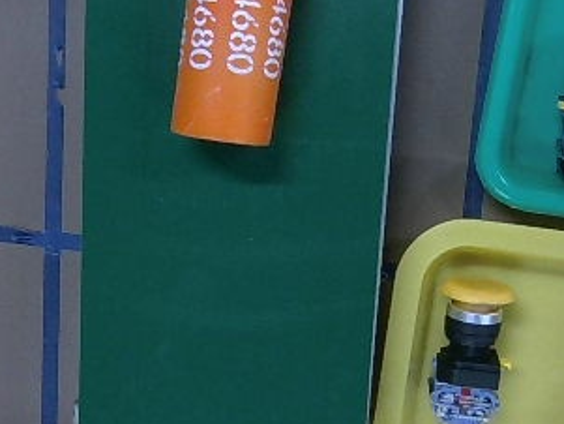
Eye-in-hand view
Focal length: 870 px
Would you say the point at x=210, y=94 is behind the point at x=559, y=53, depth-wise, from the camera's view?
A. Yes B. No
B
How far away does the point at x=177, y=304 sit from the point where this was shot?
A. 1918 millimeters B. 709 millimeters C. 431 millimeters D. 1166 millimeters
C
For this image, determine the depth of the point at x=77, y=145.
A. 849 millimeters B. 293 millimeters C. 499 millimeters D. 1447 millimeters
C
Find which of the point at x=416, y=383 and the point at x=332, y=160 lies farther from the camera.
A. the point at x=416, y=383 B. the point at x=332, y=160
A
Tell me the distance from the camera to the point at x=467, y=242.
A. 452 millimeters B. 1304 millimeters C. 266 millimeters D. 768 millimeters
A
